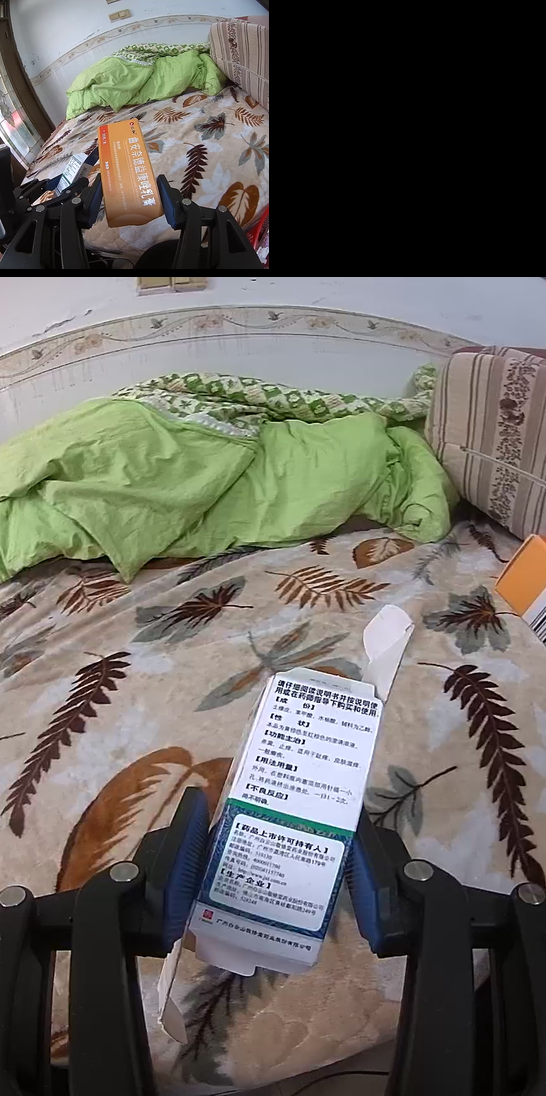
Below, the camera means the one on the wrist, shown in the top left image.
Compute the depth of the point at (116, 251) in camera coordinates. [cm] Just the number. 18.7
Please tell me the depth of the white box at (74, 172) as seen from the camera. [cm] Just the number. 16.9
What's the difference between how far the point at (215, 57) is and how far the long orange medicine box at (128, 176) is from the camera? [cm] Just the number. 42.1
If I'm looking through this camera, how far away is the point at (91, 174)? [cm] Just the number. 35.7
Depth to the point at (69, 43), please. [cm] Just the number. 79.4
